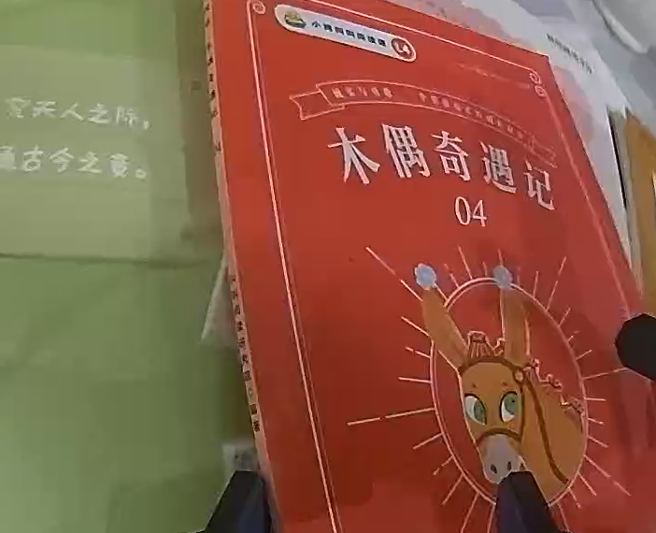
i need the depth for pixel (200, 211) 0.144 meters
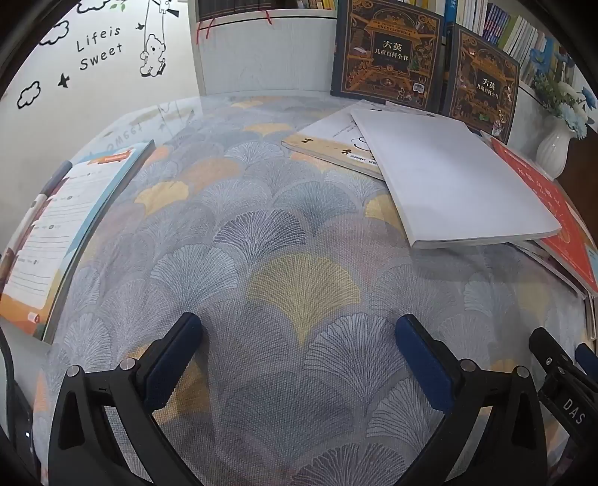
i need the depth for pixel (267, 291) 0.114 meters
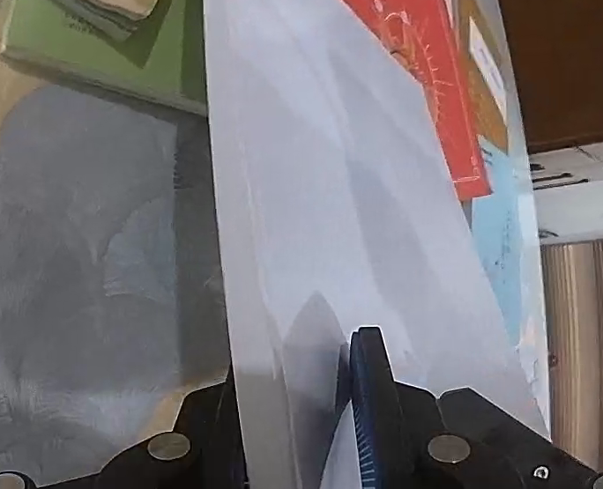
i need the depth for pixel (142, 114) 0.176 meters
